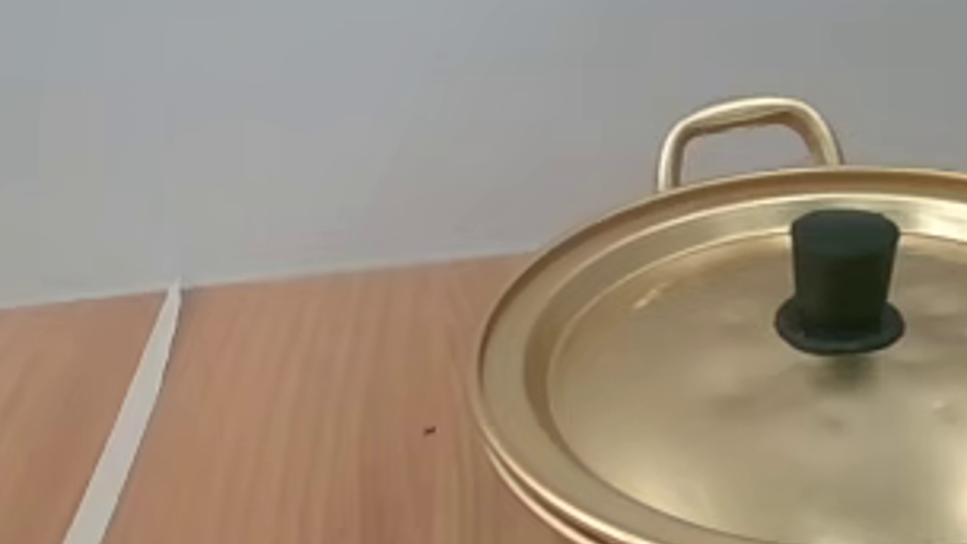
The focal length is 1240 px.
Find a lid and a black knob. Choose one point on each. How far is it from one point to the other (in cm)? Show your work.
Lid: at (777, 389), depth ≈ 26.4 cm
Black knob: at (841, 313), depth ≈ 26.7 cm
Offset in the image plane ≈ 2.2 cm
Depth offset = 26.7 − 26.4 = 0.3 cm
Total distance = √(offset in the image plane² + depth offset²) = √(2.2² + 0.3²) = 2.2 cm
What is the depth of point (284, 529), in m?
0.370
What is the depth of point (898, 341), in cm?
27.0
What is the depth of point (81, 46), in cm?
45.6
